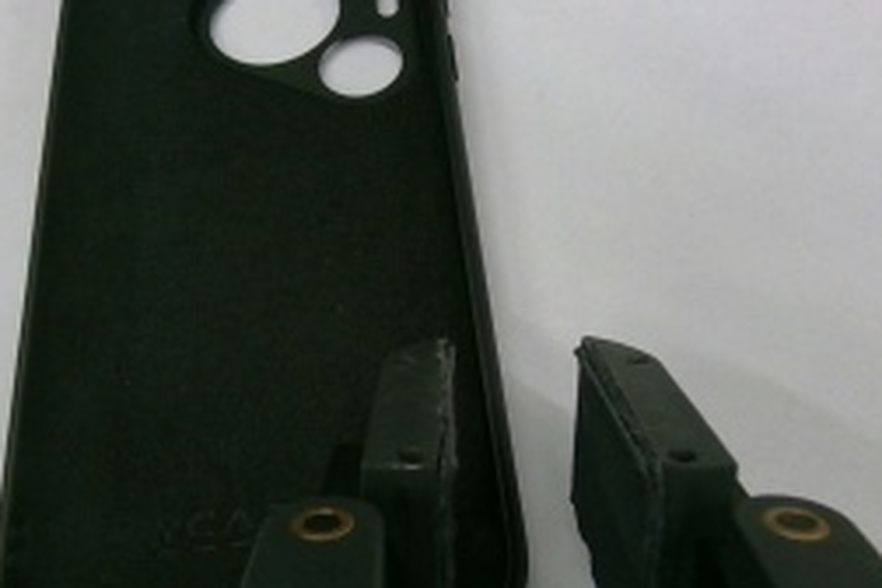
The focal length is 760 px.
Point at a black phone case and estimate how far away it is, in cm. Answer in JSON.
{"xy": [257, 229], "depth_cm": 14.1}
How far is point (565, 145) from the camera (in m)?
0.147
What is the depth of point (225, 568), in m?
0.096
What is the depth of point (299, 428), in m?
0.106
